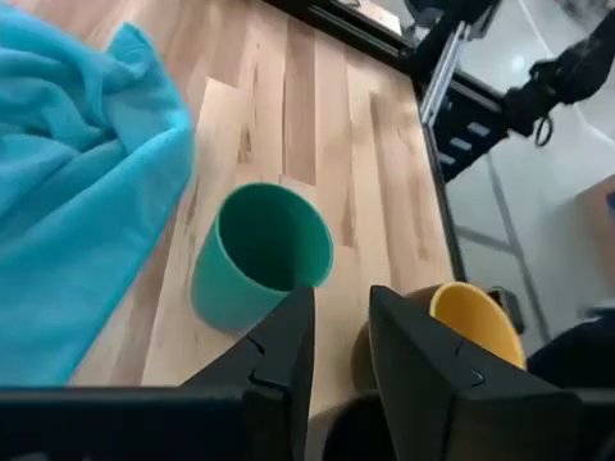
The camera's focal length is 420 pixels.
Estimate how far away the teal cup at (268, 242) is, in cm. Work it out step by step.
Actual size ≈ 10.3 cm
Edges: (193, 287), (318, 213)
Size in pixels = √((318 − 193)² + (287 − 213)²) = 145 px
Distance = focal length × actual size ÷ size in pixels = 420 × 10.3 ÷ 145 = 29.8 cm
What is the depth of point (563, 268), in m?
2.58
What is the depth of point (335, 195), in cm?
45.5
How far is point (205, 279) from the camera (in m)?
0.27
